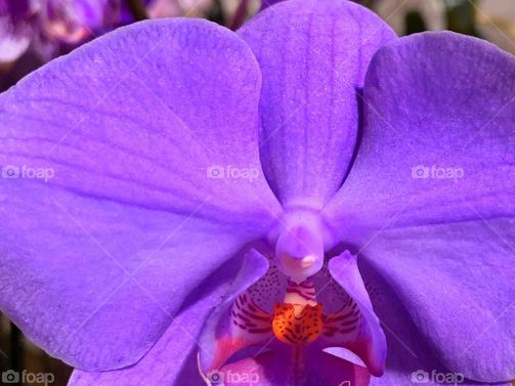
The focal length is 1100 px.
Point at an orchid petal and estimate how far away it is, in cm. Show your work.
Position in the image: (114, 190)
Edges: (15, 319), (227, 31)
Size in pixels = sqrt((227 - 15)^2 + (319 - 31)^2) = 358 px
Real size ≈ 5.4 cm
Distance from the camera = focal length * real size / size in pixels = 1100 * 5.4 / 358 = 16.6 cm
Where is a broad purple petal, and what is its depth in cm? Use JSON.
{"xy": [482, 205], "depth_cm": 17.1}
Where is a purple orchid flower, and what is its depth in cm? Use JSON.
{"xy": [289, 231], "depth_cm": 17.3}
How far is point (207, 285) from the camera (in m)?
0.180
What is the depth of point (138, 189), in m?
0.169
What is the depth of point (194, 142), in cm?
16.9
